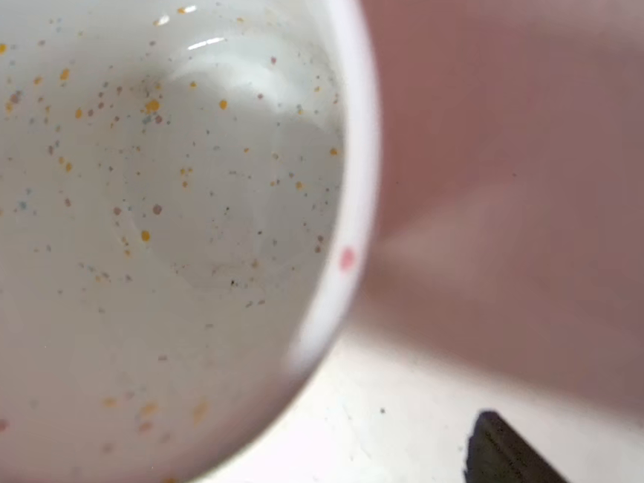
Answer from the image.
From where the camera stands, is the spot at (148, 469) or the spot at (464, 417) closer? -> The spot at (148, 469)
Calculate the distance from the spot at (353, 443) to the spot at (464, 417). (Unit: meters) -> 0.032 meters
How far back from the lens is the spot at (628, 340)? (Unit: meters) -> 0.145 meters
